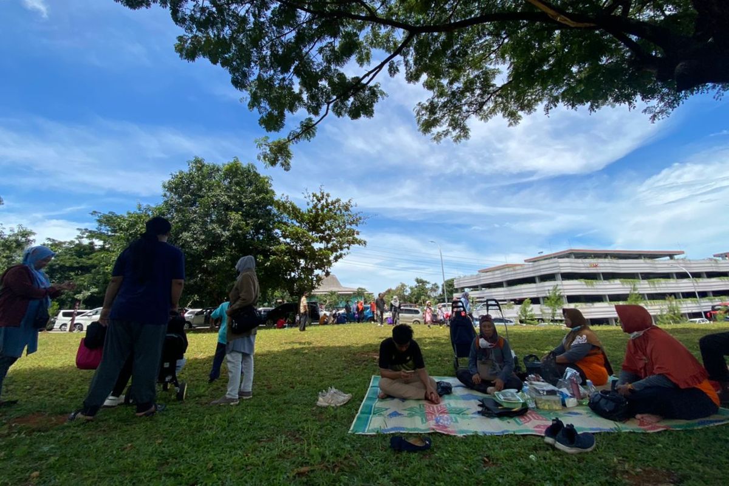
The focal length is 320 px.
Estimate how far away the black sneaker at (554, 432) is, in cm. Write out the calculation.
Opposite edges: (559, 419), (546, 443)
True size across the view ≈ 24.1 cm
Size in pixels = √((559 - 546)² + (443 - 419)²) = 27 px
Depth = focal length × true size / size in pixels = 320 × 24.1 / 27 = 285.6 cm
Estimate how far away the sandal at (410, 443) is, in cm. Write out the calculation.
Opposite edges: (389, 443), (431, 446)
True size across the view ≈ 34.9 cm
Size in pixels = √((431 - 389)² + (446 - 443)²) = 42 px
Depth = focal length × true size / size in pixels = 320 × 34.9 / 42 = 265.9 cm
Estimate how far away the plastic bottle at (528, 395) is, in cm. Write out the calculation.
Opposite edges: (524, 382), (532, 408)
True size across the view ≈ 32.0 cm
Size in pixels = √((532 - 524)² + (408 - 382)²) = 27 px
Depth = focal length × true size / size in pixels = 320 × 32.0 / 27 = 379.3 cm
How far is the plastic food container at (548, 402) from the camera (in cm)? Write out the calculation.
Opposite edges: (534, 403), (562, 402)
True size across the view ≈ 30.6 cm
Size in pixels = √((562 - 534)² + (403 - 402)²) = 28 px
Depth = focal length × true size / size in pixels = 320 × 30.6 / 28 = 349.7 cm
